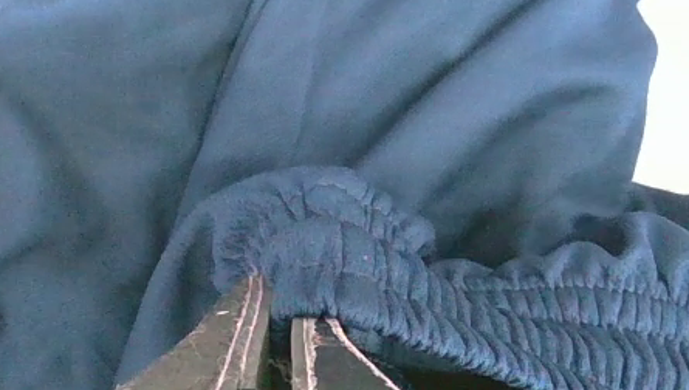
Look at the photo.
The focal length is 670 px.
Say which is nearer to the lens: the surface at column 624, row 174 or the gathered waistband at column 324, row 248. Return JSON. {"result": "gathered waistband at column 324, row 248"}
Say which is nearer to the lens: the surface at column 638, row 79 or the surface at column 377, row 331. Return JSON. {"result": "surface at column 377, row 331"}
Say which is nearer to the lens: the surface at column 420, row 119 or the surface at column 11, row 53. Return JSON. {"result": "surface at column 11, row 53"}
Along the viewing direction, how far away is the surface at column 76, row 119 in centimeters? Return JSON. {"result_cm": 18.7}
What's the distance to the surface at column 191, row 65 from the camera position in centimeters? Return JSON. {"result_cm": 20.1}
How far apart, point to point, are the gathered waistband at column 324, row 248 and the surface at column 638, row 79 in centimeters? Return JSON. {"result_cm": 15.8}
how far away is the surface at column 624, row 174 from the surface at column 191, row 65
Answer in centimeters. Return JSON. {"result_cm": 16.4}
